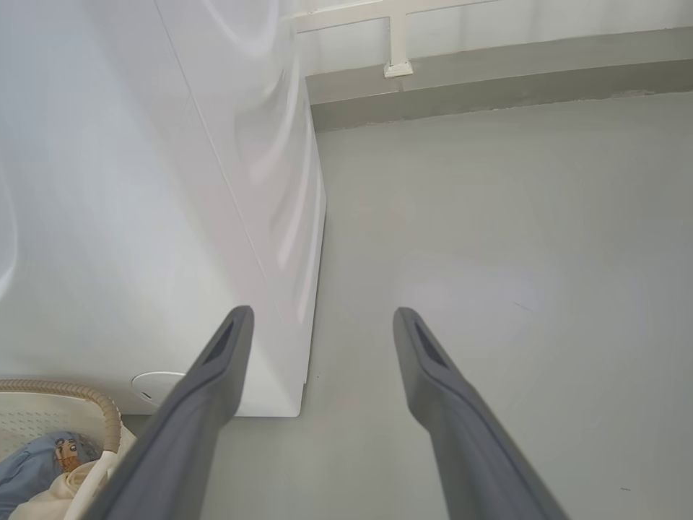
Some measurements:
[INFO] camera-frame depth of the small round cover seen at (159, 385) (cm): 34
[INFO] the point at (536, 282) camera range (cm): 53
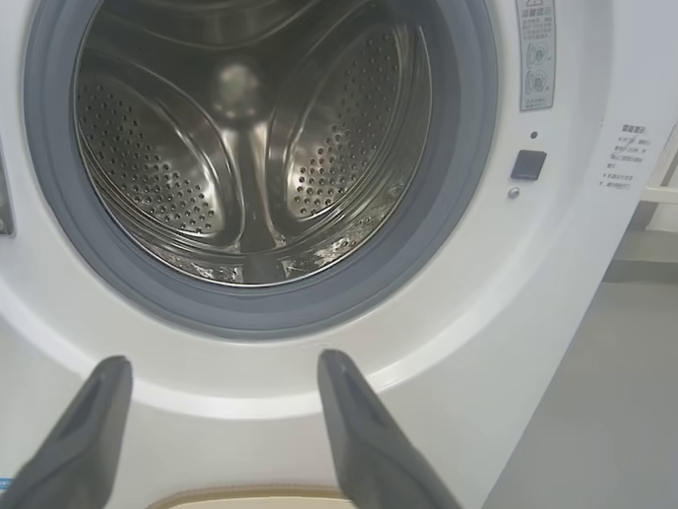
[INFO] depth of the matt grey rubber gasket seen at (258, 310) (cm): 43
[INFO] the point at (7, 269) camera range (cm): 35
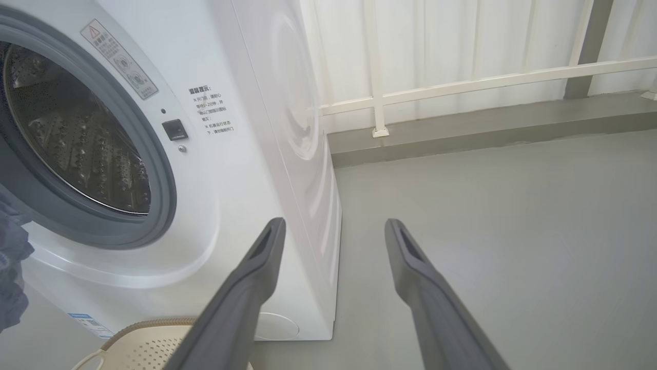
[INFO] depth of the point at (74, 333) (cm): 67
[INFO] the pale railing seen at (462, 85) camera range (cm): 105
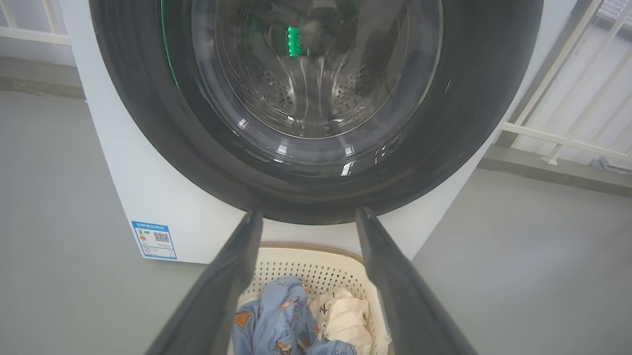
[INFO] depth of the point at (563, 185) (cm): 138
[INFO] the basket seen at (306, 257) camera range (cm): 50
